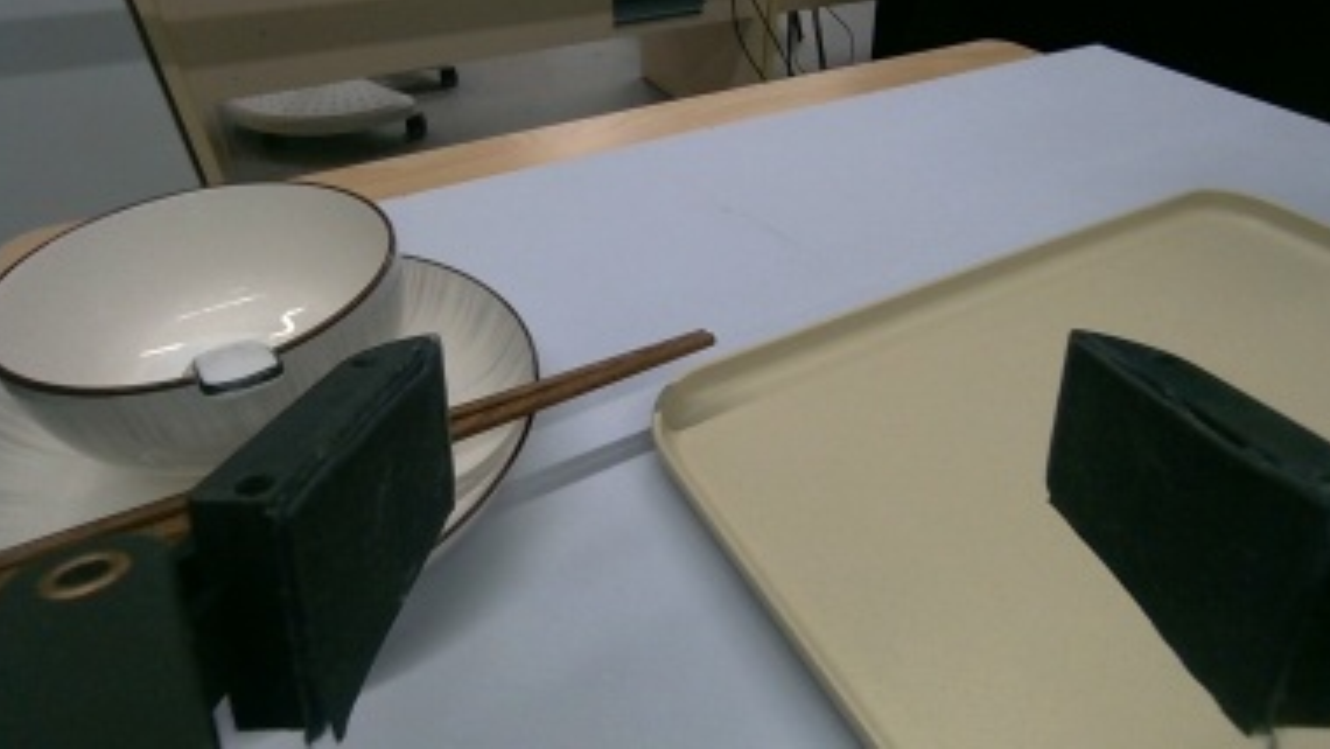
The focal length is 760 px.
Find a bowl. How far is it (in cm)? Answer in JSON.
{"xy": [169, 320], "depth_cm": 26.8}
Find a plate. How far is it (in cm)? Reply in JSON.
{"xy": [19, 488], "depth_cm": 24.0}
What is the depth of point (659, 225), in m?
0.40
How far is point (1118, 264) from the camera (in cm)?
37.6
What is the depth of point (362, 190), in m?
0.45
